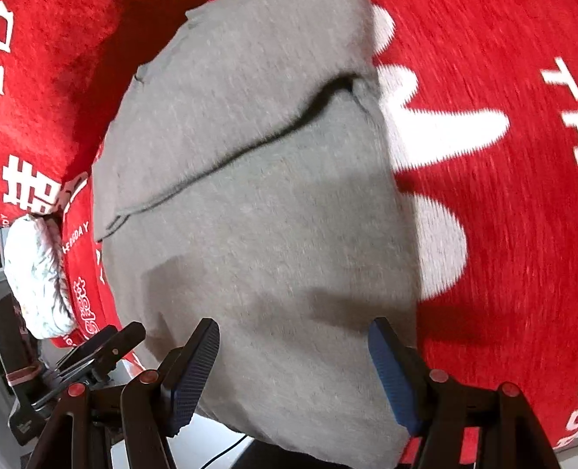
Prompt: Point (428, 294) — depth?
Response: Around 11.4 centimetres.

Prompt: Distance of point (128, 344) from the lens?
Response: Around 19.7 centimetres.

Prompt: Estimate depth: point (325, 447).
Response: Around 15.6 centimetres.

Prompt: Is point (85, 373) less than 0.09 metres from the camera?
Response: Nope.

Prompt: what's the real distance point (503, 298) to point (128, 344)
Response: Around 27.7 centimetres.

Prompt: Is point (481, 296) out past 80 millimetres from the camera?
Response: Yep.

